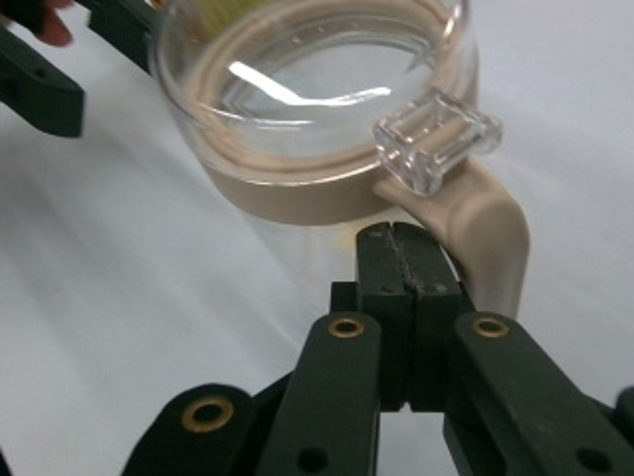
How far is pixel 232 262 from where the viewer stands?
211 mm

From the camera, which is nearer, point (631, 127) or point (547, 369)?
point (547, 369)

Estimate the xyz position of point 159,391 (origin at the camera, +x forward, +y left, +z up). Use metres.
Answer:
(0.186, 0.065, -0.064)

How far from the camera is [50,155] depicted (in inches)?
11.85

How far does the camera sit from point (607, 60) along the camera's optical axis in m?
0.210

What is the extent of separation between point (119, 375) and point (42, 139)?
201mm

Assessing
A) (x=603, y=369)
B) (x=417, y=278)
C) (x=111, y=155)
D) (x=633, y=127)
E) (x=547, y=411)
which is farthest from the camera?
(x=111, y=155)

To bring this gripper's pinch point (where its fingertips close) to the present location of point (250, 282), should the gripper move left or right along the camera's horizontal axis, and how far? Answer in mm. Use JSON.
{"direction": "left", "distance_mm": 49}

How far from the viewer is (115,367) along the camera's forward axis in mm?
199

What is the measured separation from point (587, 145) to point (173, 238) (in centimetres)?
20.7

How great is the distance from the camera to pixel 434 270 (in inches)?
3.25

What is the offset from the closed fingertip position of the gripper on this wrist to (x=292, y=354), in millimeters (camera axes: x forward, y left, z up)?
(66, 29, -41)

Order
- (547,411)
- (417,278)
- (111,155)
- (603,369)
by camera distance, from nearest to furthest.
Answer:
(547,411), (417,278), (603,369), (111,155)

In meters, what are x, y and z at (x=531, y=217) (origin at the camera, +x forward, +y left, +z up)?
(0.177, -0.092, 0.009)

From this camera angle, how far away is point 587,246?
162 mm

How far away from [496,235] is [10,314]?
9.69 inches

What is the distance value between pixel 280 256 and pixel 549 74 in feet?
0.556

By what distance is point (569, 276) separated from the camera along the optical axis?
0.158m

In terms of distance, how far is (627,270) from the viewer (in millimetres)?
153

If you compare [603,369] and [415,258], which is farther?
[603,369]

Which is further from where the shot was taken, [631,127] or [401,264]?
[631,127]

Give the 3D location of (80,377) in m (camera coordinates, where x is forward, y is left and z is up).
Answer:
(0.202, 0.105, -0.062)

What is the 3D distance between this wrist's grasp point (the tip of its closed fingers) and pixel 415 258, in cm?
2.4

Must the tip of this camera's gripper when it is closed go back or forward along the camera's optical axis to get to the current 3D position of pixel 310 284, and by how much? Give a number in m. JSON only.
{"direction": "forward", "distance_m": 0.077}

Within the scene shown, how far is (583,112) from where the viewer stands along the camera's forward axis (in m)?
0.197

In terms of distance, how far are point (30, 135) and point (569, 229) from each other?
0.346 meters

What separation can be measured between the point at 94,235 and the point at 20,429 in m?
0.099
